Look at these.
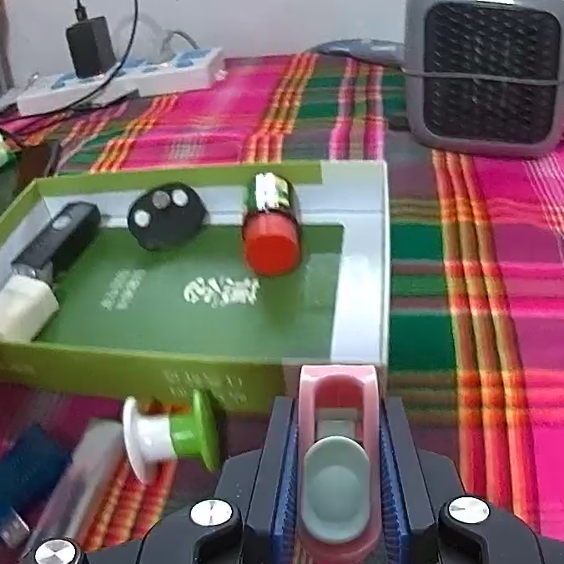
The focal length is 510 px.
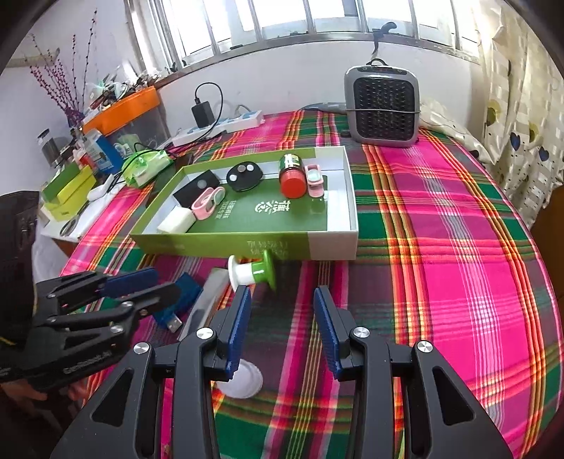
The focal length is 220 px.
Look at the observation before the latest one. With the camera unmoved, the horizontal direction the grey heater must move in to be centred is left.
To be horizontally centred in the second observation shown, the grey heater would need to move left.
